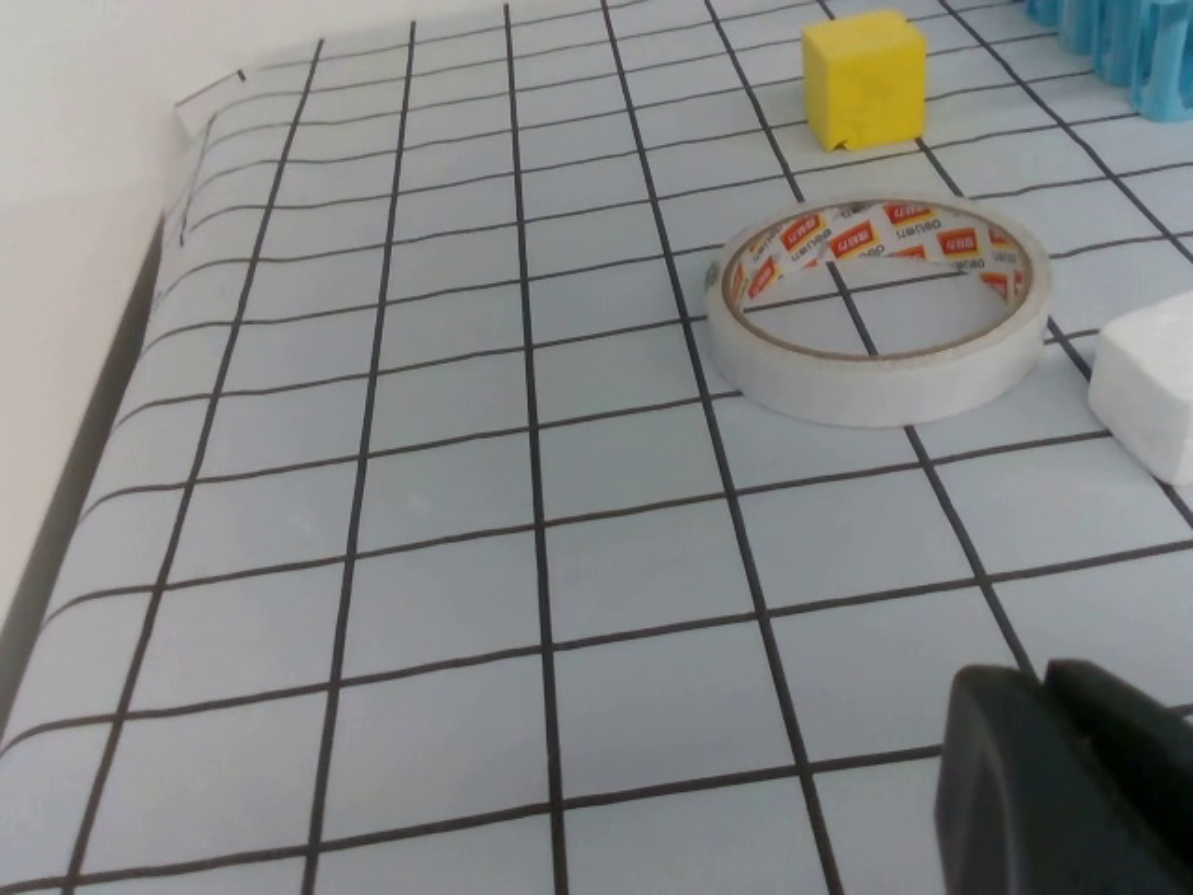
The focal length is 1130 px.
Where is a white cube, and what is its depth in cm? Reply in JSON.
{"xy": [1141, 390], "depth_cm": 26.5}
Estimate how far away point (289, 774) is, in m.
0.244
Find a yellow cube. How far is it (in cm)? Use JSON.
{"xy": [863, 60], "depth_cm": 40.3}
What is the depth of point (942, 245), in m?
0.353
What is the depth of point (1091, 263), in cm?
34.5
